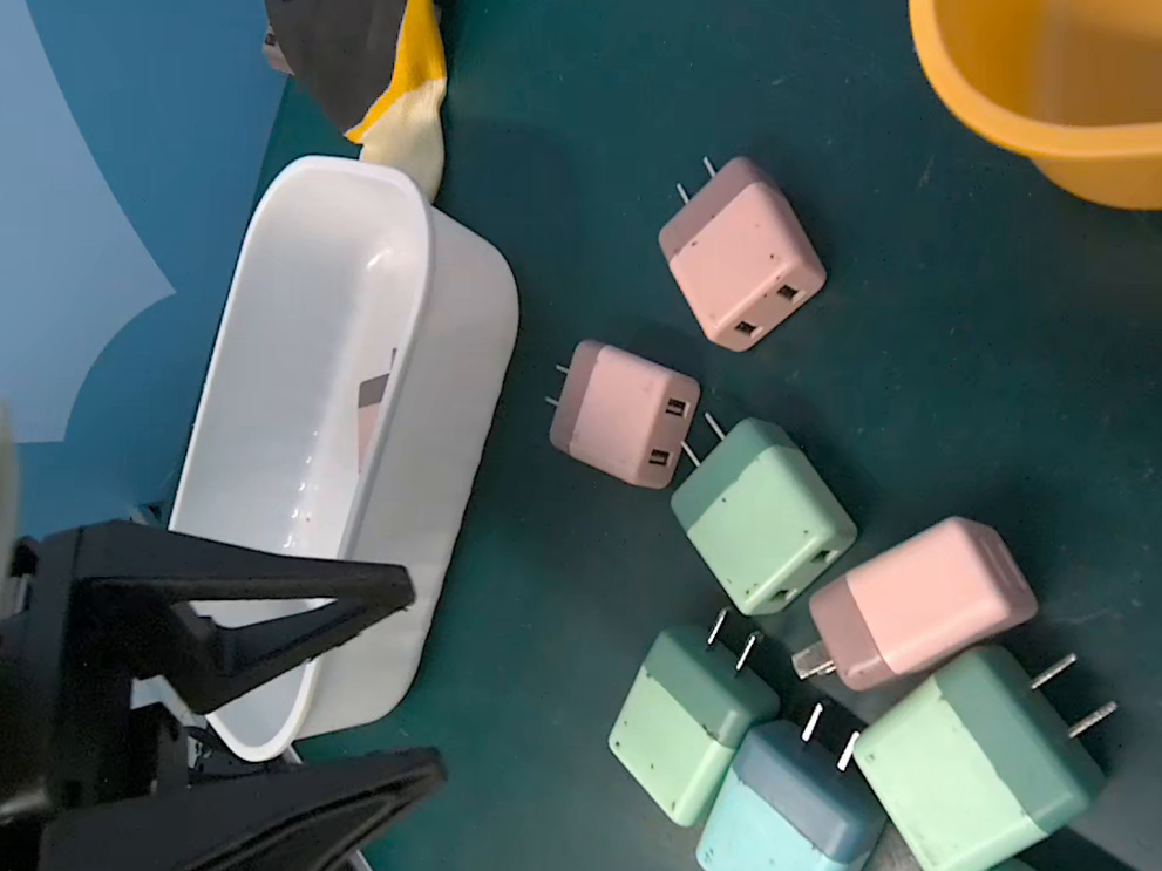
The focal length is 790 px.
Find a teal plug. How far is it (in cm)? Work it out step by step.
Pixel: (760, 512)
Endpoints: (695, 547), (809, 464)
Size in the image = √((809 − 695)² + (547 − 464)²) = 141 px
Physical size ≈ 4.3 cm
Distance = focal length × physical size / size in the image = 790 × 4.3 / 141 = 24.1 cm
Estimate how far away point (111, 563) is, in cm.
19.1
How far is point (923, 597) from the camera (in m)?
0.206
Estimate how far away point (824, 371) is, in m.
0.261
